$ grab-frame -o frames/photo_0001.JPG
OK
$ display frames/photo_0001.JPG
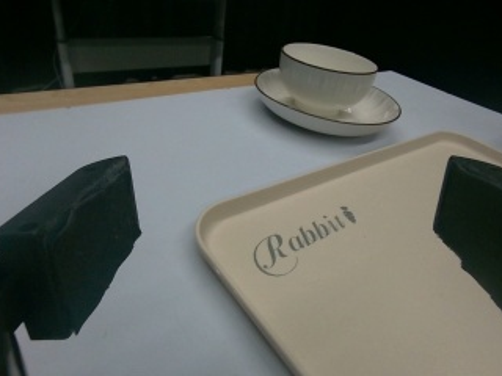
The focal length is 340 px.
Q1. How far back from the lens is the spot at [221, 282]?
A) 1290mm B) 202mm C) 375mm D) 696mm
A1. B) 202mm

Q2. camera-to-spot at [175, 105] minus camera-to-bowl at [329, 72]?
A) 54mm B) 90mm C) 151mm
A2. A) 54mm

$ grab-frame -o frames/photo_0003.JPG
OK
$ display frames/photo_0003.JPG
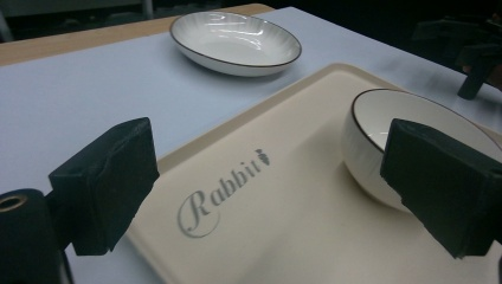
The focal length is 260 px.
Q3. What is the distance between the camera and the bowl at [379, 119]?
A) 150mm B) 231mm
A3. B) 231mm

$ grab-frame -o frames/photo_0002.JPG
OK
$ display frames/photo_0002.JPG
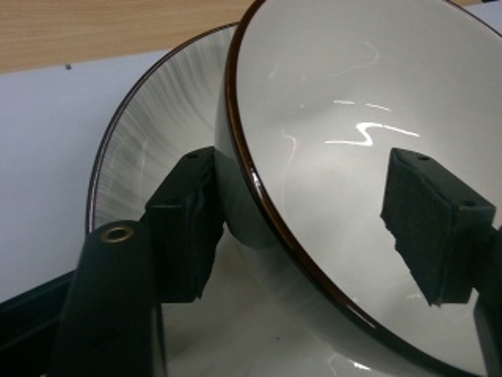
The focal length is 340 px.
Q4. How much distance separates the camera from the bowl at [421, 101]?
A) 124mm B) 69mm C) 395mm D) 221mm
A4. A) 124mm

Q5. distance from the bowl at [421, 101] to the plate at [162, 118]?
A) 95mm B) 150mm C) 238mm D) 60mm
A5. A) 95mm

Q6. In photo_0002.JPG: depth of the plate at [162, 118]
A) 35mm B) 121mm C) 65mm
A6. B) 121mm

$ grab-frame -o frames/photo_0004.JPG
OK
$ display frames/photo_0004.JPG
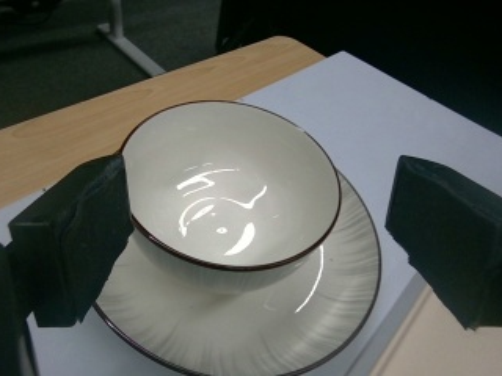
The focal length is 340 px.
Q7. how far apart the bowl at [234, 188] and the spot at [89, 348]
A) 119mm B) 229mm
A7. A) 119mm

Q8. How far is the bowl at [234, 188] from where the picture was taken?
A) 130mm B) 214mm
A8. B) 214mm

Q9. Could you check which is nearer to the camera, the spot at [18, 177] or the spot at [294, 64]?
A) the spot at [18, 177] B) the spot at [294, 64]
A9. A) the spot at [18, 177]

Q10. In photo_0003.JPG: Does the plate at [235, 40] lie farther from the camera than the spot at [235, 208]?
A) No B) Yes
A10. B) Yes

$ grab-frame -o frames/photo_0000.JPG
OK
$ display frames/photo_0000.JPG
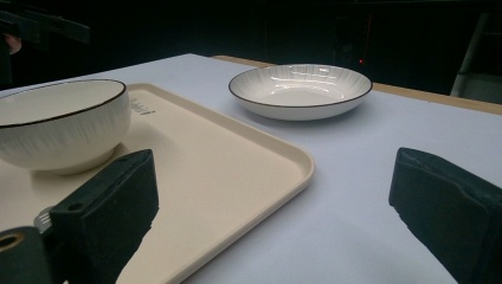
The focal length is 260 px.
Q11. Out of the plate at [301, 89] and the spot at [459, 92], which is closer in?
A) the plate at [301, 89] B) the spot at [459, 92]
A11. A) the plate at [301, 89]

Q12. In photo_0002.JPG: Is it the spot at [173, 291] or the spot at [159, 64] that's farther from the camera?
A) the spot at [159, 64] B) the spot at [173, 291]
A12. A) the spot at [159, 64]

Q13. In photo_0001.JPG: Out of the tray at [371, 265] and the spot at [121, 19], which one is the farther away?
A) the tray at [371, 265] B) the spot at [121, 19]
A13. B) the spot at [121, 19]

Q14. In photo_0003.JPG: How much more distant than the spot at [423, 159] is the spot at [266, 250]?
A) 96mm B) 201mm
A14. A) 96mm

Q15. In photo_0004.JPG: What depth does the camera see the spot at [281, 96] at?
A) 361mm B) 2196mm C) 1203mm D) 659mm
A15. A) 361mm

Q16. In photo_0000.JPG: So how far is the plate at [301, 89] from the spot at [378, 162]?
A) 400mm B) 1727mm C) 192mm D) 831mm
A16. C) 192mm

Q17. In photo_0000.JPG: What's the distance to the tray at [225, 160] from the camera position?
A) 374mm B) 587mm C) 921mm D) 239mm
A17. D) 239mm

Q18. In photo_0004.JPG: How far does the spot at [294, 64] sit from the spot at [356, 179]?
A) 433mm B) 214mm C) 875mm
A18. B) 214mm

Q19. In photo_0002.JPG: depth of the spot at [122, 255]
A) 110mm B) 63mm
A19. B) 63mm

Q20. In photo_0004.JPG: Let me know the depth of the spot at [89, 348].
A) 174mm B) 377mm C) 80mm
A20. A) 174mm

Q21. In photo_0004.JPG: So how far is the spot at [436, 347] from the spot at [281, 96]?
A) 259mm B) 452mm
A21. A) 259mm

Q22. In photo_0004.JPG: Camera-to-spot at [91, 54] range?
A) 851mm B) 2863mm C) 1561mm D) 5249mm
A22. C) 1561mm

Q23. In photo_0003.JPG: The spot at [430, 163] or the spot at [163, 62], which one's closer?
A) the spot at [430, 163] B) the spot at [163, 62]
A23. A) the spot at [430, 163]

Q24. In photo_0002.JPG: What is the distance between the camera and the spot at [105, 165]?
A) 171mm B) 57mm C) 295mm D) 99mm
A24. D) 99mm

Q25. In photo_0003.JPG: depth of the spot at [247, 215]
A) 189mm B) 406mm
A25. A) 189mm

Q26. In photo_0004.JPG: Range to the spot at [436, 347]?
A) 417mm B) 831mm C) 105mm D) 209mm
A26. D) 209mm

